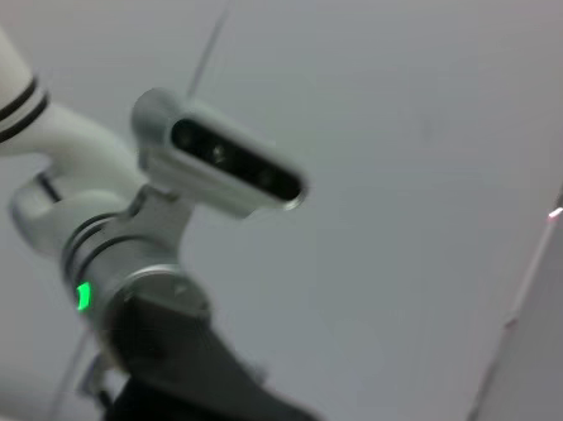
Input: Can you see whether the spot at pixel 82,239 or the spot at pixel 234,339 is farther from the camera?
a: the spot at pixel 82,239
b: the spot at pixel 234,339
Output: b
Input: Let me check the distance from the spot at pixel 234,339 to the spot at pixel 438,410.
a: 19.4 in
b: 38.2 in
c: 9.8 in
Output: c
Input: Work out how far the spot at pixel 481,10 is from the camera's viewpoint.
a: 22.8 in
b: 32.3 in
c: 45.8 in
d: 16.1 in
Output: b
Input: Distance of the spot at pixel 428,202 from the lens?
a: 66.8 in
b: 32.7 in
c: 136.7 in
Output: b
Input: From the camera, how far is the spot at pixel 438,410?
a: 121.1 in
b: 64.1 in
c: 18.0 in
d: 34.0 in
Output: d
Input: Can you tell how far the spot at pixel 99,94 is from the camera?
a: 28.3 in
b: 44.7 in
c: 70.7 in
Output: a
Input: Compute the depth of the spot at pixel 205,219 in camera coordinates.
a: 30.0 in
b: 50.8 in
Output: a
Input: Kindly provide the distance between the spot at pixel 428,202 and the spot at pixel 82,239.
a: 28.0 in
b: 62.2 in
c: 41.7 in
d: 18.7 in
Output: d
